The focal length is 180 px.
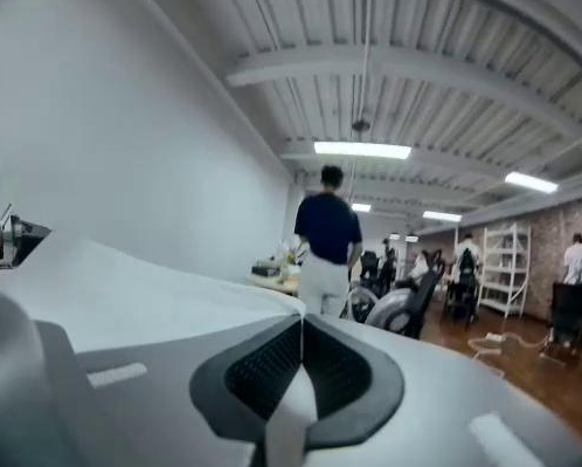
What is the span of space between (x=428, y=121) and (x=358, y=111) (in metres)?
0.98

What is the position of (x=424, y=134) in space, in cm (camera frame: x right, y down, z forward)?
(196.0, -147.5, 195.8)

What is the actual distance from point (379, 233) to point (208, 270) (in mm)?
4465

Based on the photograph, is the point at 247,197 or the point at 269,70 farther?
the point at 247,197

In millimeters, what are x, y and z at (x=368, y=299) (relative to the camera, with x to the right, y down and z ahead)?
(647, 556, 1345)

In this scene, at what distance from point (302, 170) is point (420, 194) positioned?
3001mm

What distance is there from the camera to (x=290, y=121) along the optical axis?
241.4 cm

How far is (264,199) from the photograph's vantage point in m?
2.98

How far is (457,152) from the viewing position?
6.705 ft

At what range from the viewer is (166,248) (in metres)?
1.34

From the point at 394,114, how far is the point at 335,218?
1.88 metres

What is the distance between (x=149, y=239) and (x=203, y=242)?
625 millimetres

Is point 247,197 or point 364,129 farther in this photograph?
point 247,197

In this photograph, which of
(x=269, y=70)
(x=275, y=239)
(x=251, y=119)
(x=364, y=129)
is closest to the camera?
(x=269, y=70)

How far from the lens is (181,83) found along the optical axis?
42.85 inches

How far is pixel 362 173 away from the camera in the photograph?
381.0 cm

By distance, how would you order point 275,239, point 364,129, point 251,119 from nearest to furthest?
1. point 364,129
2. point 251,119
3. point 275,239

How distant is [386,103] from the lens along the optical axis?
5.471 ft

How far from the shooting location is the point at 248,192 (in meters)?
2.45

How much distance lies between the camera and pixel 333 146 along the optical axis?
196.5cm

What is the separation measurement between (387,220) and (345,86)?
13.011ft

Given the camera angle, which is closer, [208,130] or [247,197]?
[208,130]

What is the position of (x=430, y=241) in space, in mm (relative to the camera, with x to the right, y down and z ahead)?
(4004, 258, 4181)
